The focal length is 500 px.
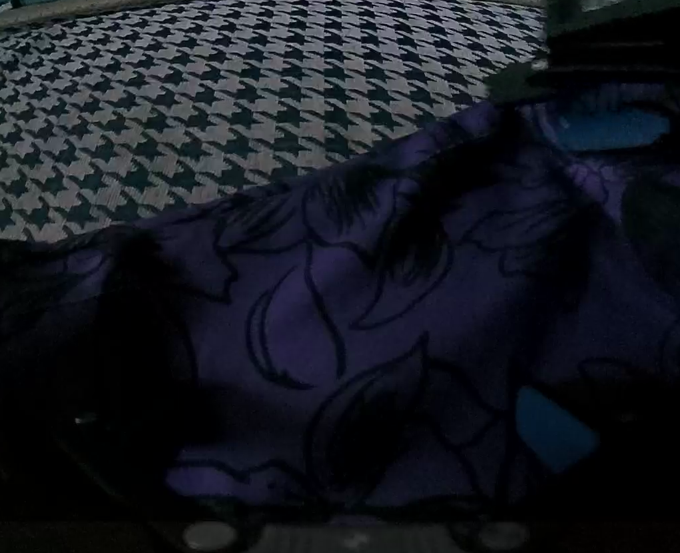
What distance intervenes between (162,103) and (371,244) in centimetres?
16.0

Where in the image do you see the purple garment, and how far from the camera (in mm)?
[344, 279], 169 mm

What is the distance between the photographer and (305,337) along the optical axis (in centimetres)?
15.4

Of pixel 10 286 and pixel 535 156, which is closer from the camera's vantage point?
pixel 10 286

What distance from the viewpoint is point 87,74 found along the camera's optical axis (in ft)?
0.908

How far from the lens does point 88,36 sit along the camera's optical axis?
31.0 centimetres

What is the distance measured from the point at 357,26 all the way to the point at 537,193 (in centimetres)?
19.3

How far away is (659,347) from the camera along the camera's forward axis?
154 millimetres

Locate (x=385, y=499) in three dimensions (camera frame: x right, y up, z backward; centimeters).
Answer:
(1.2, -6.1, -12.6)

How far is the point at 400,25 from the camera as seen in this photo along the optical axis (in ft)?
1.035

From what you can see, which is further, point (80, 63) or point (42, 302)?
point (80, 63)

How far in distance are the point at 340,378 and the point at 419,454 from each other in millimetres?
32

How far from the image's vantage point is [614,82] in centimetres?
14.3

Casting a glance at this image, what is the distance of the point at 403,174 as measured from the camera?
200 mm

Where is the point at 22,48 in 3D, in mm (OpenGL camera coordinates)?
(-247, 174, -296)

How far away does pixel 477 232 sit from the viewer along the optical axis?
0.182m

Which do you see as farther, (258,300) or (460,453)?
(258,300)

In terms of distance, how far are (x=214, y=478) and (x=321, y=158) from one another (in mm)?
154
